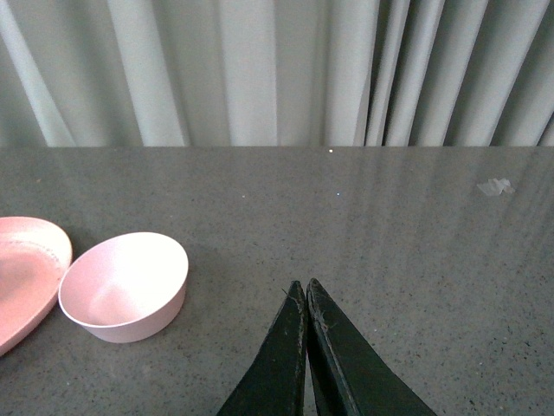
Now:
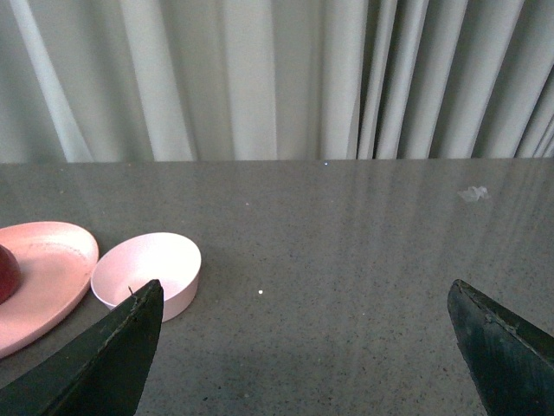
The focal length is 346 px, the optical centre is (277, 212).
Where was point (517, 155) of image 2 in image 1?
[541, 143]
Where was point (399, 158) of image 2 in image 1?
[411, 145]
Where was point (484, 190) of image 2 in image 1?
[506, 182]
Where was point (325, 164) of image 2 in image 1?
[330, 151]
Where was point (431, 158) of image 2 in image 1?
[446, 145]
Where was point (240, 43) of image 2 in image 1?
[236, 13]
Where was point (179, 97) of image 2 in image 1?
[169, 75]
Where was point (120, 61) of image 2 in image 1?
[102, 34]
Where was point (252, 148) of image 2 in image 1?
[250, 133]
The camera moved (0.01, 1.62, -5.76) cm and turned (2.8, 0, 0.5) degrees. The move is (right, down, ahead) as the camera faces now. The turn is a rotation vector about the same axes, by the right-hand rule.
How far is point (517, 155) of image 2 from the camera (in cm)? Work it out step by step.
In image 1: (541, 143)
Lens distortion: small
With the camera's turn undone = (541, 143) rotated by (-2.8, 0, -0.5) degrees = (538, 158)
Parallax in x = 538 - 517 = 21 px
Pixels from centre = 538 - 277 = 261 px
Depth = (focal length * move right - pixels from centre * move ahead) / parallax = (346 * 0.01 - 261 * (-5.76)) / 21 = (3.46 - (-1503.36)) / 21 = 1506.82 / 21 = 71.8 cm
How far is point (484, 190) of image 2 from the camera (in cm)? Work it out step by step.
In image 1: (506, 182)
Lens distortion: small
With the camera's turn undone = (506, 182) rotated by (-2.8, 0, -0.5) degrees = (505, 197)
Parallax in x = 505 - 484 = 21 px
Pixels from centre = 505 - 277 = 228 px
Depth = (focal length * move right - pixels from centre * move ahead) / parallax = (346 * 0.01 - 228 * (-5.76)) / 21 = (3.46 - (-1313.28)) / 21 = 1316.74 / 21 = 62.7 cm
